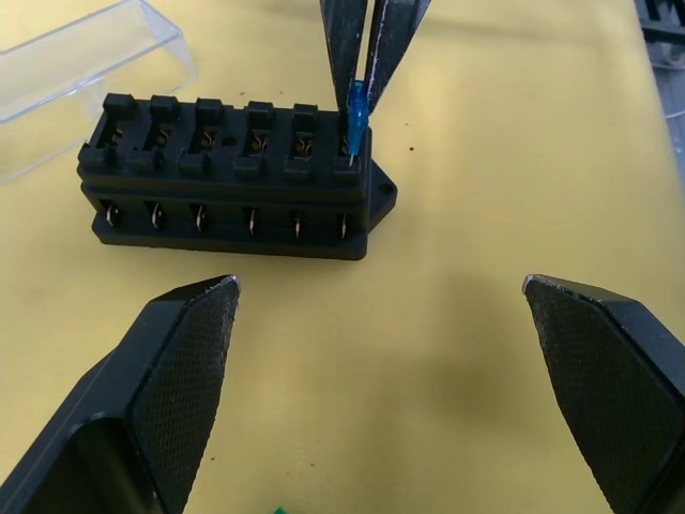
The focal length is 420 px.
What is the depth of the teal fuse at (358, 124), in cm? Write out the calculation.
True size: about 1.9 cm
Edges: (358, 80), (358, 154)
Size in pixels = 154 - 80 = 74 px
Distance from the camera = focal length * true size / size in pixels = 420 * 1.9 / 74 = 10.8 cm
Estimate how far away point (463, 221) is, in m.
0.148
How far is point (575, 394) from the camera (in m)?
0.081
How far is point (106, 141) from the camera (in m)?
0.129
